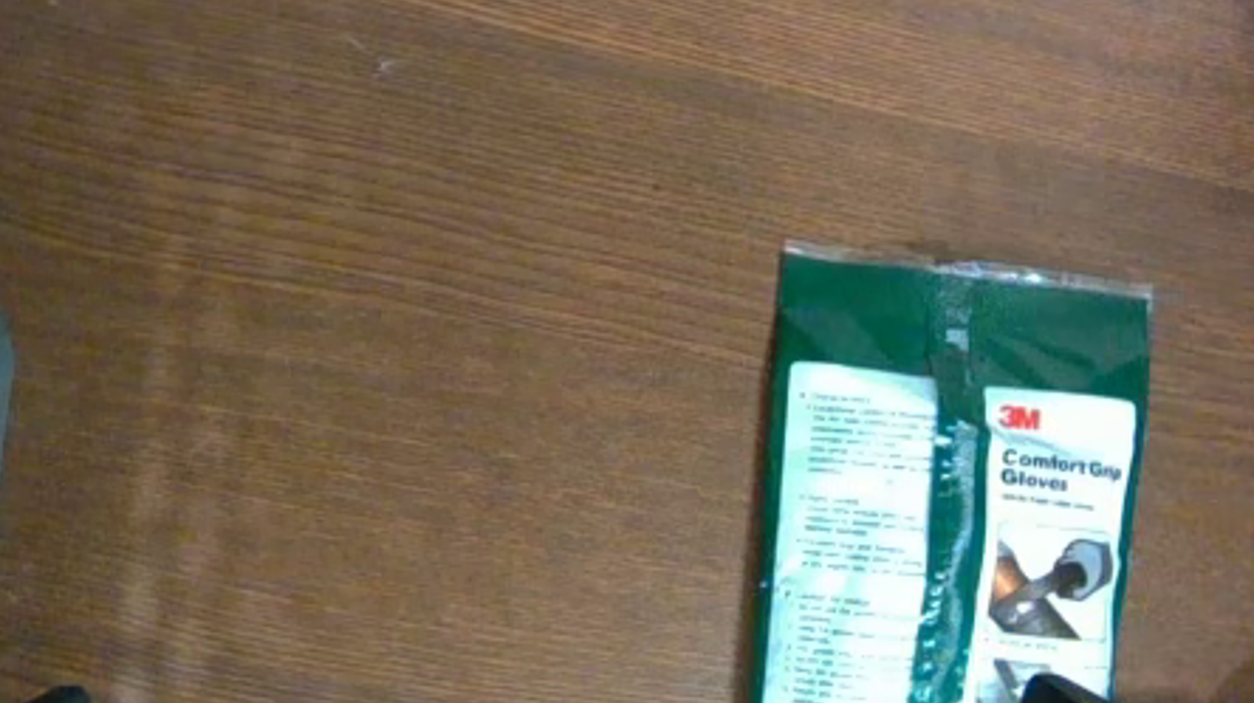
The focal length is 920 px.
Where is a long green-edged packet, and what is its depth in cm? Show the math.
Location: (961, 368)
Edges: (762, 579), (1120, 607)
Apparent span = √((1120 − 762)² + (607 − 579)²) = 359 px
Actual span ≈ 13.0 cm
Depth = focal length × actual span ÷ apparent span = 920 × 13.0 ÷ 359 = 33.3 cm
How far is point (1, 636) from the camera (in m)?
0.300
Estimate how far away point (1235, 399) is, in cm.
35.2
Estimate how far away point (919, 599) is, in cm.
31.4
